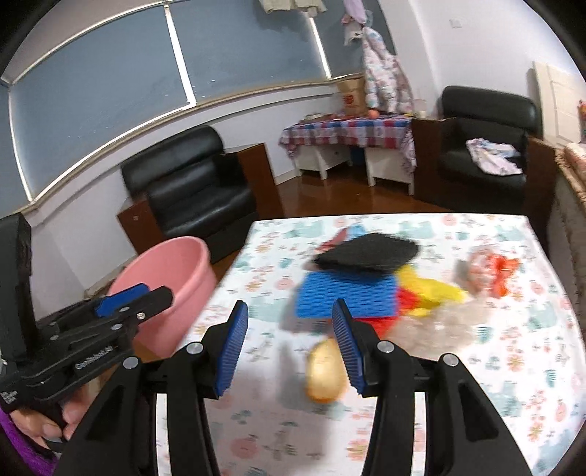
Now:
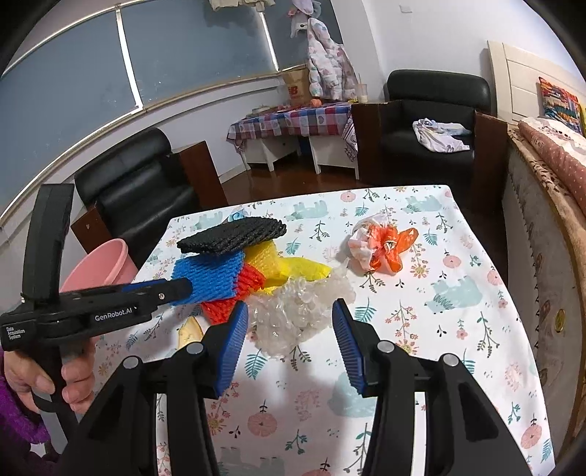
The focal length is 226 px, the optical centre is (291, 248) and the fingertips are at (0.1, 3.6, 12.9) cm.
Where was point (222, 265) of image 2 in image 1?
[376, 282]
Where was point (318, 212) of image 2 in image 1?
[424, 233]
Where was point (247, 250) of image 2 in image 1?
[398, 270]
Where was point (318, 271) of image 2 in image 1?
[458, 294]
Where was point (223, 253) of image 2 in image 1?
[374, 271]
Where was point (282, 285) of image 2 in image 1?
[437, 307]
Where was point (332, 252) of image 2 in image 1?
[449, 274]
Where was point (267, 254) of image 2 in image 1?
[407, 274]
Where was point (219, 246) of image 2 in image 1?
[374, 264]
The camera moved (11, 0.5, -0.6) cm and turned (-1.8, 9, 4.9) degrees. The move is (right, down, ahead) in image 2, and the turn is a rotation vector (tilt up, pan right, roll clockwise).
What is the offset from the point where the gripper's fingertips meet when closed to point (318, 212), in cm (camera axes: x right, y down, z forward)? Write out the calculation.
Same point in image 1: (424, 233)
Lens distortion: too large to triangulate
Estimated depth ~ 33.0 cm
Right of the camera = (x - centre x) * depth / focal length = (318 - 291) * 33.0 / 226 = 3.9 cm
Down from the camera = (y - centre y) * depth / focal length = (212 - 248) * 33.0 / 226 = -5.3 cm
Offset = (right, down, depth) - fingertips = (3.9, -5.3, 33.0) - (0.1, 3.6, 12.9) = (3.8, -8.9, 20.1) cm
Between the fingers? no
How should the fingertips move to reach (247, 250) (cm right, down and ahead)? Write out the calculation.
Same point in image 1: (398, 270)
Lens distortion: small
With the camera's turn undone = (398, 270) rotated by (1.8, -9, -4.9) degrees = (358, 255)
Parallax in x = 358 - 247 = 111 px
Pixels from centre = 358 - 291 = 67 px
Depth = (focal length * move right - pixels from centre * move ahead) / parallax = (226 * 11 - 67 * (-0.6)) / 111 = (2486 - (-40.2)) / 111 = 2526.2 / 111 = 22.8 cm
Right of the camera = (x - centre x) * depth / focal length = (247 - 291) * 22.8 / 226 = -4.4 cm
Down from the camera = (y - centre y) * depth / focal length = (250 - 248) * 22.8 / 226 = 0.2 cm
Offset = (right, down, depth) - fingertips = (-4.4, 0.2, 22.8) - (0.1, 3.6, 12.9) = (-4.5, -3.4, 9.9) cm
Between the fingers? no
